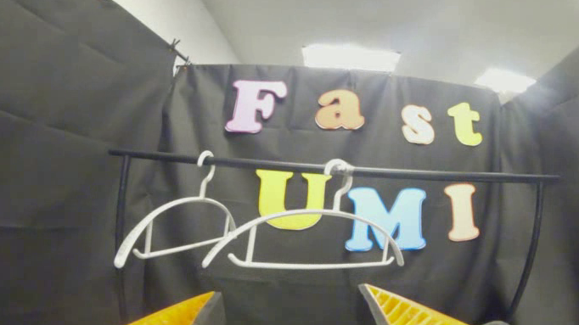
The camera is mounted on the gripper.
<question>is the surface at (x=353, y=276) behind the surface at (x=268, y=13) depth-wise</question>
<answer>No.</answer>
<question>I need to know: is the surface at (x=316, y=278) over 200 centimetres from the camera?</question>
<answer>No.</answer>
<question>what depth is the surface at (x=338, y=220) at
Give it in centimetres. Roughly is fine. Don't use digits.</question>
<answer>One hundred seventeen centimetres.</answer>
